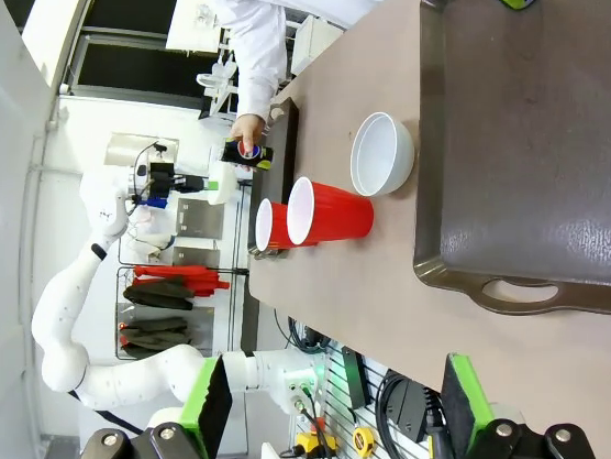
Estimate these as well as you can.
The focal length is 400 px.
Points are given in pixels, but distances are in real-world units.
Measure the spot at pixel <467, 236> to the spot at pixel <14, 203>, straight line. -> About 390.7 cm.
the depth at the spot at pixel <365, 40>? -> About 65.2 cm.
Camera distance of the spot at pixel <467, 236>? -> About 40.0 cm.
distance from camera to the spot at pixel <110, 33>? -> About 389.9 cm.
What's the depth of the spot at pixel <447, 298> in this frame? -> About 42.3 cm.
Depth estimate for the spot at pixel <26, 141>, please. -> About 311.9 cm.
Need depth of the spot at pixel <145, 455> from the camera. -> About 8.9 cm.
